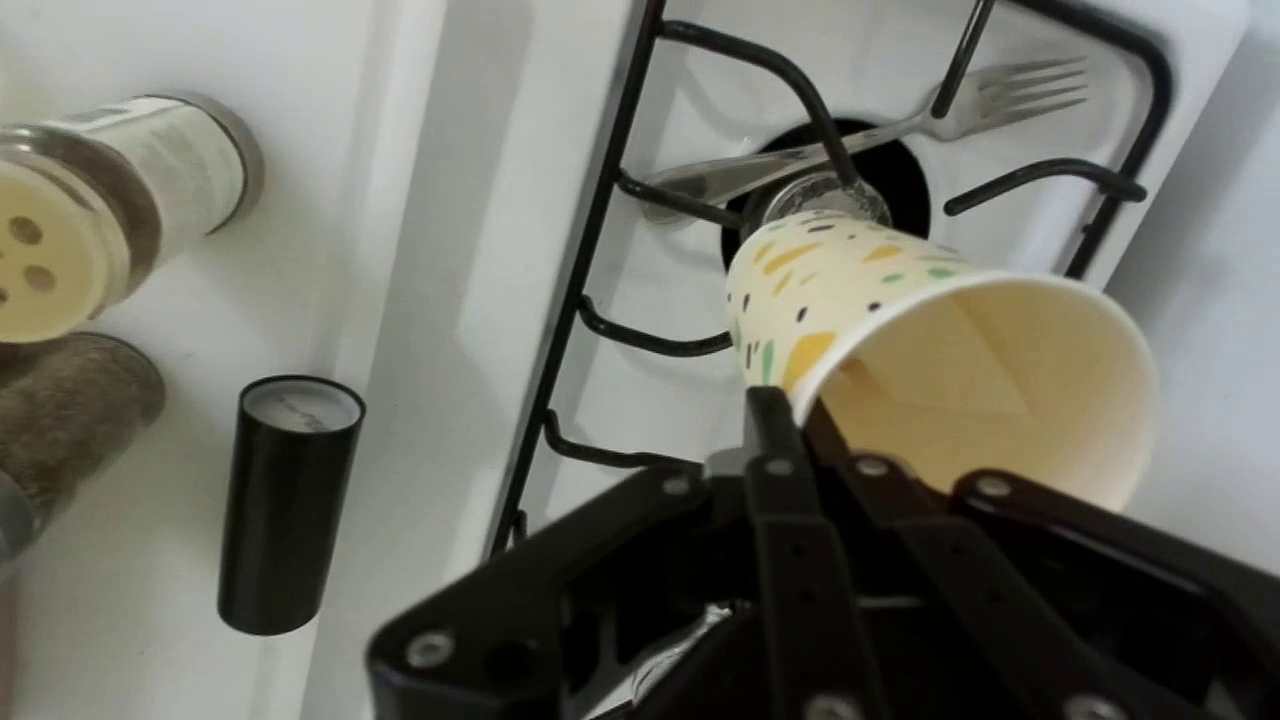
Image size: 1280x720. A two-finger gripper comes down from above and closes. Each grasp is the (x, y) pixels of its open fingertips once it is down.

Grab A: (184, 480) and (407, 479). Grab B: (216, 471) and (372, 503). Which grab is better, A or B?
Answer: B

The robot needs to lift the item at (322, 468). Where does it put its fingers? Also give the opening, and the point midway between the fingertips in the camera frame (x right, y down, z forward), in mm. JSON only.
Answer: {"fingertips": [[222, 478], [367, 501]], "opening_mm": 53, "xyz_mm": [-136, 50, 286]}

